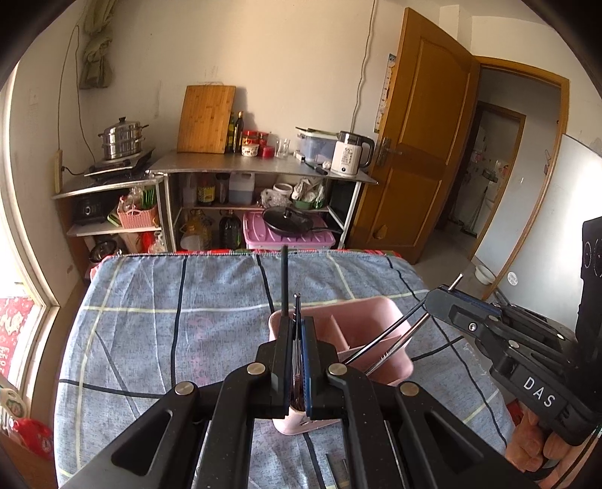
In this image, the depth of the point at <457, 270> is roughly 2.07 m.
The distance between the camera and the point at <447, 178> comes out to 1.43 m.
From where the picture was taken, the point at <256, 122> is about 1.24 m away.
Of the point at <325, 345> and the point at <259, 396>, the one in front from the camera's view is the point at <259, 396>.
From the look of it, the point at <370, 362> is 0.24 m from the camera.
